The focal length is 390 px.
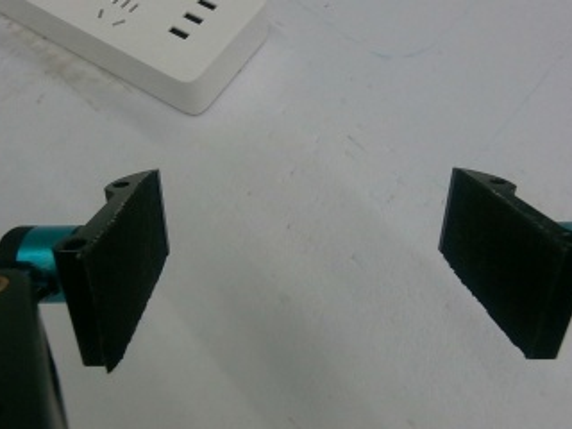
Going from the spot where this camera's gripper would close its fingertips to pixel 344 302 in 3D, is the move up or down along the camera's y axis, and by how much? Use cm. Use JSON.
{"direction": "down", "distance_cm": 3.8}

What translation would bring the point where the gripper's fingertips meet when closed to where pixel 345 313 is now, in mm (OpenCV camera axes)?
(25, 43, 82)

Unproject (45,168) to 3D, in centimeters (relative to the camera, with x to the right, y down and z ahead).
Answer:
(-13.6, -2.6, 21.4)

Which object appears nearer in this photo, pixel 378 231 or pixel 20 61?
pixel 378 231

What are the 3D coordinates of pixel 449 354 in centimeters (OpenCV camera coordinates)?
(7.9, 6.8, 19.0)

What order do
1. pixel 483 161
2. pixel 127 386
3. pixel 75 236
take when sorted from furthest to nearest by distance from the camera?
pixel 483 161, pixel 127 386, pixel 75 236

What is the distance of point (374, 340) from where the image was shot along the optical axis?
0.190 meters

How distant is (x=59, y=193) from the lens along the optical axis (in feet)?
0.685

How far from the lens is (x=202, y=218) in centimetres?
20.9

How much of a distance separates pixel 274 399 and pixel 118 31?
21.5 cm

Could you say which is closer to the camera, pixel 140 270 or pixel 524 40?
pixel 140 270

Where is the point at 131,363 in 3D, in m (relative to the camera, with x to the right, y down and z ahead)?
(-0.072, 0.070, 0.178)

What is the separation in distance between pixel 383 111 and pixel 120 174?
0.534 feet

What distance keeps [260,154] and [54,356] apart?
14.6 centimetres

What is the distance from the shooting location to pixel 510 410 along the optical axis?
18.2 centimetres

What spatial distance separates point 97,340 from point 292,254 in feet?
0.446

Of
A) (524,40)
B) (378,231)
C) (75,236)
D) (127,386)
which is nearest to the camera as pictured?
(75,236)

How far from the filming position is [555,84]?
10.43 inches

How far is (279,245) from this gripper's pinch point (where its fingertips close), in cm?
9.4

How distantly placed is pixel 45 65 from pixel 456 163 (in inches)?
10.41

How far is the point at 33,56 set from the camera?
24.5 centimetres

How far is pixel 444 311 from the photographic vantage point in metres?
0.198

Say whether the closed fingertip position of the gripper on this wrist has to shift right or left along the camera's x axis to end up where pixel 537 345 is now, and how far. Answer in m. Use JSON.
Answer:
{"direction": "right", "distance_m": 0.047}

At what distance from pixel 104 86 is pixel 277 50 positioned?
0.114m

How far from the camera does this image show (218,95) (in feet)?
0.793

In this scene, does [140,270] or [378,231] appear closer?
[140,270]

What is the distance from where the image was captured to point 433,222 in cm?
21.7
